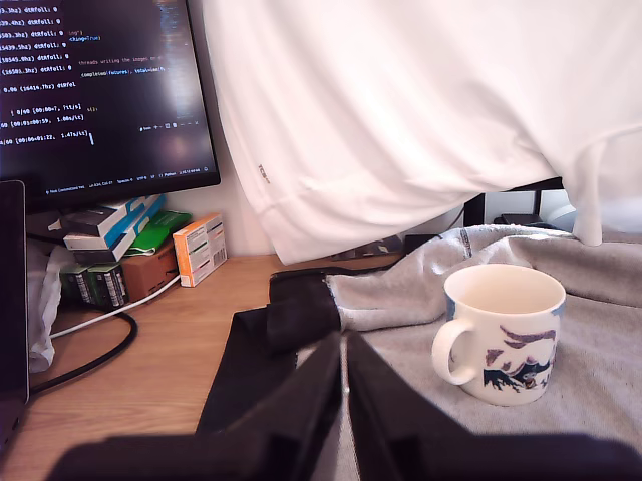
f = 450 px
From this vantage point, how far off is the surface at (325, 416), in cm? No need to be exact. 10
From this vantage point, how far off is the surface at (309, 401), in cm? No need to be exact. 9
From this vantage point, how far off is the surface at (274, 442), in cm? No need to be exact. 6
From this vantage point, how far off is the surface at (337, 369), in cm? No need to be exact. 11
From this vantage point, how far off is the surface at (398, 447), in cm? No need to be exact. 7
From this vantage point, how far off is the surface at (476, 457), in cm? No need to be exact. 5
